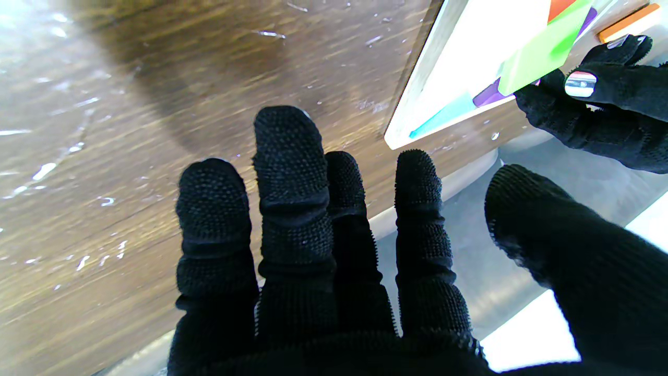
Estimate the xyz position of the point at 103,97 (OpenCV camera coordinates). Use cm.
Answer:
(-6.9, -2.6, 8.2)

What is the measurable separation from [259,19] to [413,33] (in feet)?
0.245

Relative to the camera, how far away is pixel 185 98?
9.7 centimetres

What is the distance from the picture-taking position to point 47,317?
17.2cm

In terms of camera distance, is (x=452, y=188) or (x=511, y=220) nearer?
(x=511, y=220)

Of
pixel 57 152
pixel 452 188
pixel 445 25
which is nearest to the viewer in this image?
pixel 57 152

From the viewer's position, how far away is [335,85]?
133 mm

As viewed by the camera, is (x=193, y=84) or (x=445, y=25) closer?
(x=193, y=84)

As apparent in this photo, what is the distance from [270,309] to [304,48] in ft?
0.291

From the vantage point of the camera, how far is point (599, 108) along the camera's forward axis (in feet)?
0.669

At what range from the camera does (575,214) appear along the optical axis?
6.6 centimetres

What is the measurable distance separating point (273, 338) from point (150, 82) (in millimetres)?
82

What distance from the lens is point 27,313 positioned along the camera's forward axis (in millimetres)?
157

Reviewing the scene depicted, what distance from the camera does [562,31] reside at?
0.578 feet

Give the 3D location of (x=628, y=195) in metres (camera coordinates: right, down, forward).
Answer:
(0.554, 0.019, 0.541)

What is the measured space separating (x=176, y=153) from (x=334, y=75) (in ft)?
0.245

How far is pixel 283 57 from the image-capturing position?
4.10 inches

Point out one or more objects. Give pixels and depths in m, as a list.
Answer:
- dark wooden counter (157, 105): 0.093 m
